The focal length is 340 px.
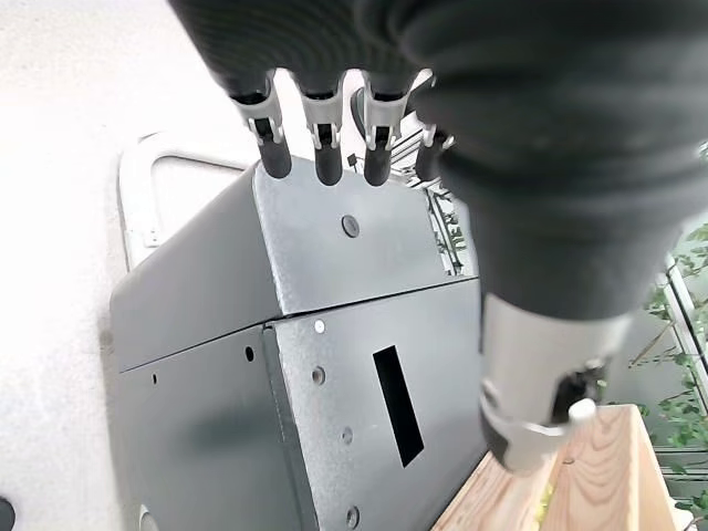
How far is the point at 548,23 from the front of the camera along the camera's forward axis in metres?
0.043

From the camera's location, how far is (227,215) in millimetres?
268

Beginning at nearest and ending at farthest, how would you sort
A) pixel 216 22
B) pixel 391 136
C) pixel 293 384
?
1. pixel 216 22
2. pixel 391 136
3. pixel 293 384

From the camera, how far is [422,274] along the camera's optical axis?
41.6cm

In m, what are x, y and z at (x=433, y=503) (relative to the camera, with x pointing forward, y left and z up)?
(0.287, -0.061, -0.183)

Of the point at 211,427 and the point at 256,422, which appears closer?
the point at 256,422

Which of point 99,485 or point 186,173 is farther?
point 186,173

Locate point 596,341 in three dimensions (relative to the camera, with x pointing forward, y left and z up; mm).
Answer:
(66, -46, -11)

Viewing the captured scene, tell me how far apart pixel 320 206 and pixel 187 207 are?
449 mm

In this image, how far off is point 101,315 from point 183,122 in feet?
1.437

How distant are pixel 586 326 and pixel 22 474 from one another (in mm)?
525

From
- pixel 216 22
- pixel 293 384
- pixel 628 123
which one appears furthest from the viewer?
pixel 293 384

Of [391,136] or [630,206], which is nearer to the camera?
[630,206]

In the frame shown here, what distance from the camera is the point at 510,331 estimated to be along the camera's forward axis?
0.072 meters

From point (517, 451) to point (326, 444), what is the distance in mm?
162

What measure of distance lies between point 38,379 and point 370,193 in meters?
0.434

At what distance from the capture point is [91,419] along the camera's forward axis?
0.416 m

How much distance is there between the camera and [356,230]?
1.082 feet

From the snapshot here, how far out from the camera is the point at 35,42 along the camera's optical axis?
0.541 m

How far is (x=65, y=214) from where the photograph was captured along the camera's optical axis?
48.4 cm

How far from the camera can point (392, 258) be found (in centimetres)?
36.8

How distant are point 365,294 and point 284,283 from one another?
89 mm

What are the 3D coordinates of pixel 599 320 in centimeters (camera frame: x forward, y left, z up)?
(6.3, -4.4, -0.7)
